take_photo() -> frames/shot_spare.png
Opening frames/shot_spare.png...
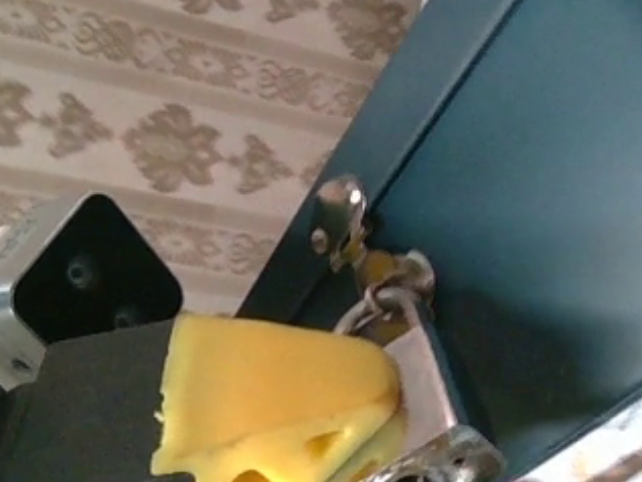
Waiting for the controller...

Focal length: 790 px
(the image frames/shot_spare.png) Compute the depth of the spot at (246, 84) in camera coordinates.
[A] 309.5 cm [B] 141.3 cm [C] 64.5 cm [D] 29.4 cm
[C]
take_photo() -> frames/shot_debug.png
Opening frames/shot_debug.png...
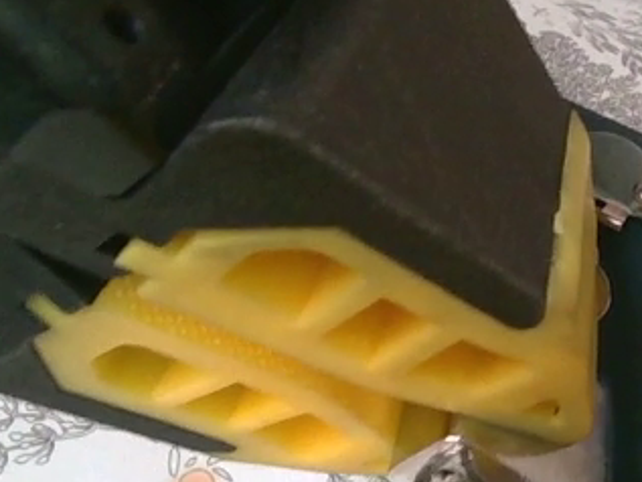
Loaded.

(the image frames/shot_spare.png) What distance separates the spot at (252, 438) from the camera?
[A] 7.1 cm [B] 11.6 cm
[B]
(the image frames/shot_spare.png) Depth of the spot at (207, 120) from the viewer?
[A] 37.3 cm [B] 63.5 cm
[B]
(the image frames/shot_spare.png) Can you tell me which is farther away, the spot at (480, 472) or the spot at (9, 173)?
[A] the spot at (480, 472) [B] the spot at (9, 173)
[B]
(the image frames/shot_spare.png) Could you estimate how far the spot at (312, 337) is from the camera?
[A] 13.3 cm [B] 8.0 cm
[A]
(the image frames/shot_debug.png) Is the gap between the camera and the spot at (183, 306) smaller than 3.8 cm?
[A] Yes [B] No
[B]
